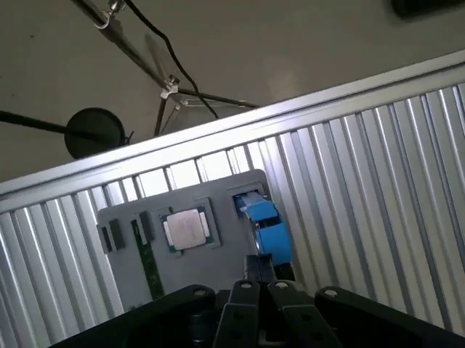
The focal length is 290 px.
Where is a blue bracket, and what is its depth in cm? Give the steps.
Location: (272, 235)
Edge pixels: (255, 233), (280, 219)
Apparent size = sqrt((280 - 255)**2 + (233 - 219)**2) = 29 px
Physical size ~ 2.0 cm
Depth = focal length * physical size / apparent size = 290 * 2.0 / 29 = 20.0 cm
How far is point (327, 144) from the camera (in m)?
0.346
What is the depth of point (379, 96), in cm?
34.8
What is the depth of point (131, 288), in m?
0.340
